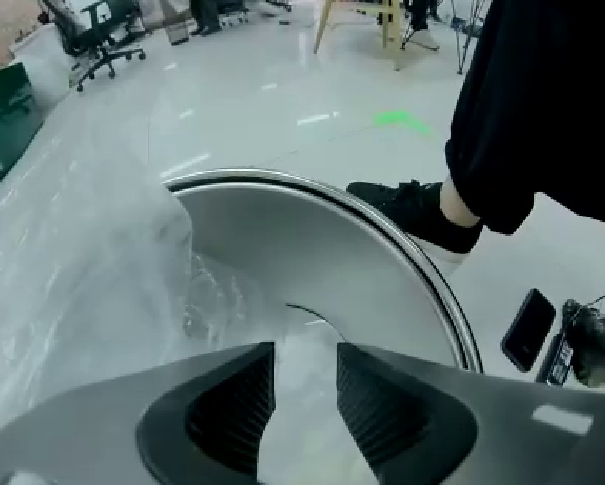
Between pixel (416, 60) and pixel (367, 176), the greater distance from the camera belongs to pixel (416, 60).
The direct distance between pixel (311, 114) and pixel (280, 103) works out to 6 inches.
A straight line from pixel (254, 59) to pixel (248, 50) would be 10 inches long.
